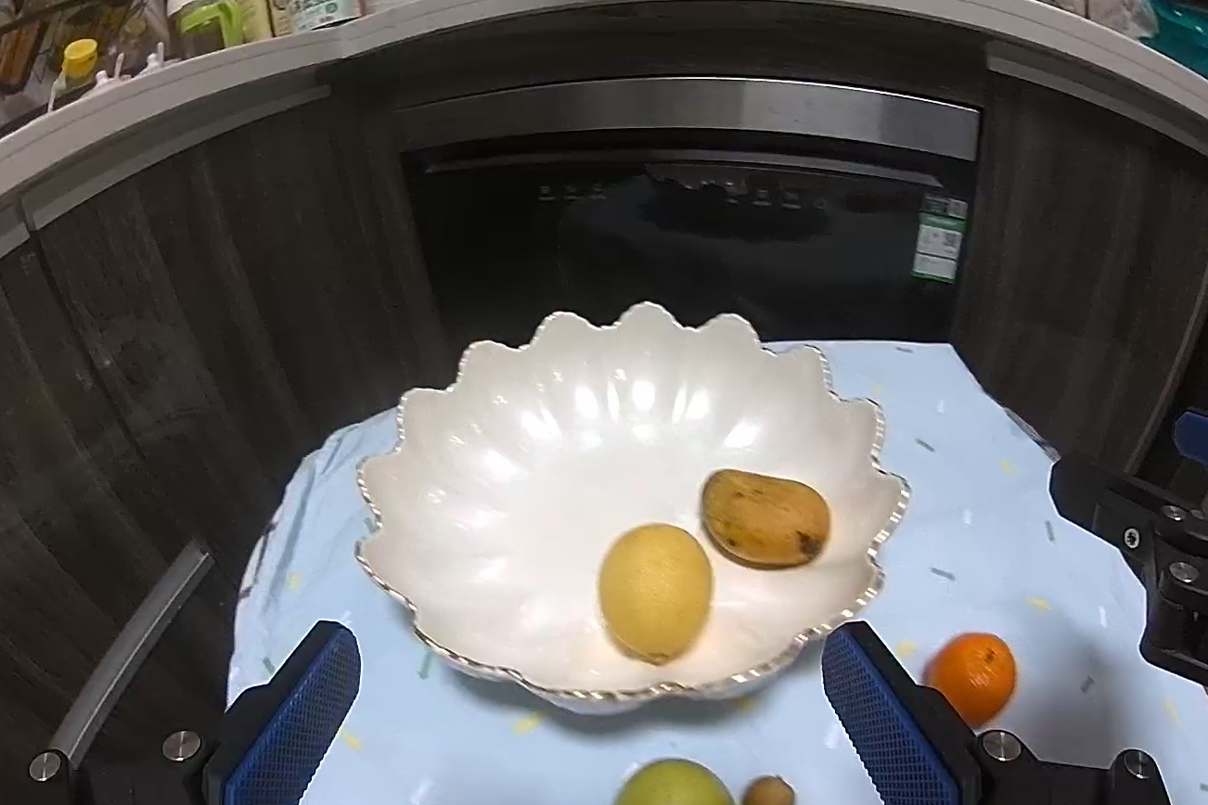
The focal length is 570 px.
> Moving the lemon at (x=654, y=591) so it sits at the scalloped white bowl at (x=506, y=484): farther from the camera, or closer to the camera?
farther
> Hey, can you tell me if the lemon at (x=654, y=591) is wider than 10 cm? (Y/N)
N
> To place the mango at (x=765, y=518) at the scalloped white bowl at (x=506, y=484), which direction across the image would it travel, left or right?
left
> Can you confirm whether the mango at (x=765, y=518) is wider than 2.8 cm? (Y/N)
Y
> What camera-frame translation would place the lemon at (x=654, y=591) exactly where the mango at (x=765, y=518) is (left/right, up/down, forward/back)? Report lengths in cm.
right by 6.1 / up by 2.7 / forward by 3.8
